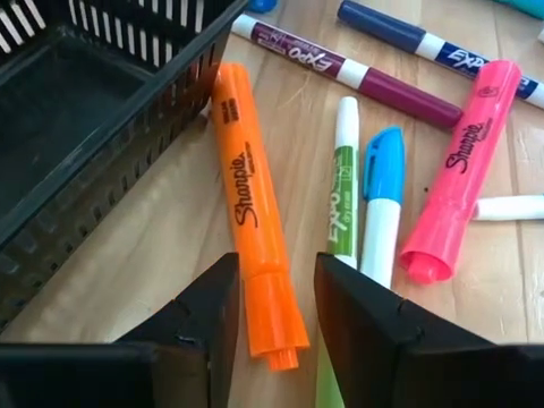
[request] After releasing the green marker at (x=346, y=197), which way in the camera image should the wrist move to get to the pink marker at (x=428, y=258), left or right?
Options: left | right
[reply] right
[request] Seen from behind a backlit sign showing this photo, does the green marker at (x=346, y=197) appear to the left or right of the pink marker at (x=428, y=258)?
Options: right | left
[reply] right
